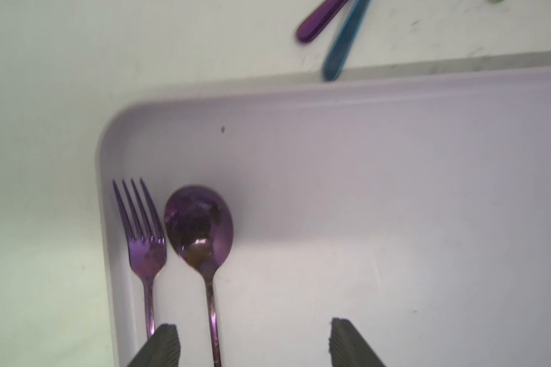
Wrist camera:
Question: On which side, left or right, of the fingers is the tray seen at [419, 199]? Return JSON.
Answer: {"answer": "right"}

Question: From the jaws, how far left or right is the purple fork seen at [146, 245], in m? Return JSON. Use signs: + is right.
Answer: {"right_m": -0.051}

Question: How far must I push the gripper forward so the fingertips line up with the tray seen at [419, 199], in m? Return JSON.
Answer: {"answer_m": 0.073}

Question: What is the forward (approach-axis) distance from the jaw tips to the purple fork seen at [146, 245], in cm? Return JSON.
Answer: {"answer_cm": 5.9}

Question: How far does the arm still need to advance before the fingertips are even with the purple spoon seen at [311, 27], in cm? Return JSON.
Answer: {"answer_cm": 11.1}

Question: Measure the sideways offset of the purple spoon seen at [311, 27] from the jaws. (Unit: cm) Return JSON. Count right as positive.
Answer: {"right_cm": 4.3}

